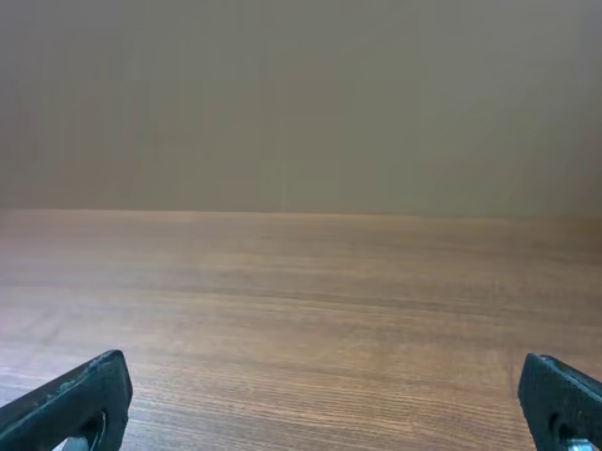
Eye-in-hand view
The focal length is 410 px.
Checking: how far is the spot at pixel (503,316) from my camera right now? Reply in plain English. Seen from the camera, the spot at pixel (503,316) lies at a depth of 38.0 cm.
What distance is the spot at pixel (240,365) from the camera at? Reply in plain English. The z-distance from the camera to the spot at pixel (240,365) is 36.3 cm.
Between the spot at pixel (203,279) and the spot at pixel (122,346), which is nearer the lens? Reply in plain English. Between the spot at pixel (122,346) and the spot at pixel (203,279), the lens is nearest to the spot at pixel (122,346).
Does the camera see the spot at pixel (143,262) from a shorter distance than the spot at pixel (157,214)? Yes.
Estimate the camera's range to the spot at pixel (364,51). Reply in plain English. The spot at pixel (364,51) is at a depth of 52.2 cm.
Determine the distance from the spot at pixel (364,51) to the spot at pixel (203,279). Reply in plain English. The distance from the spot at pixel (364,51) to the spot at pixel (203,279) is 35.4 cm.
What is the distance between the spot at pixel (157,214) and the spot at pixel (503,316), measured point to point? Reply in plain English. The spot at pixel (157,214) and the spot at pixel (503,316) are 56.1 cm apart.
